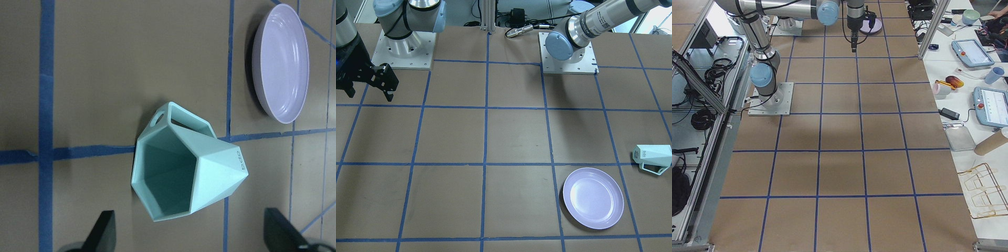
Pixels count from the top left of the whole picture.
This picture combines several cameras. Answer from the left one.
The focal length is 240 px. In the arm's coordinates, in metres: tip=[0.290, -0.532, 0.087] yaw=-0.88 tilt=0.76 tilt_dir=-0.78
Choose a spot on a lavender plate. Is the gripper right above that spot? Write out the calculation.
Lavender plate: at (283, 63)
Where the gripper would land: (116, 187)
Offset right in the image ≈ 0.352 m
Offset up in the image ≈ 0.157 m
Image right, in the arm's axes = (cos(yaw), sin(yaw)) = (cos(-0.88), sin(-0.88)) = (0.637, -0.771)
Image up, in the arm's axes = (-sin(yaw), cos(yaw)) = (0.771, 0.637)
Move = offset right · image right + offset up · image up = 0.352 · (0.637, -0.771) + 0.157 · (0.771, 0.637) = (0.345, -0.171) m
Goal = tip + move = (0.290, -0.532) + (0.345, -0.171) = (0.635, -0.703) m
Distance to move = √(0.345² + (-0.171)²) = 0.385 m
Lined up (within 0.02 m)? 0.385 ≥ 0.02, so no
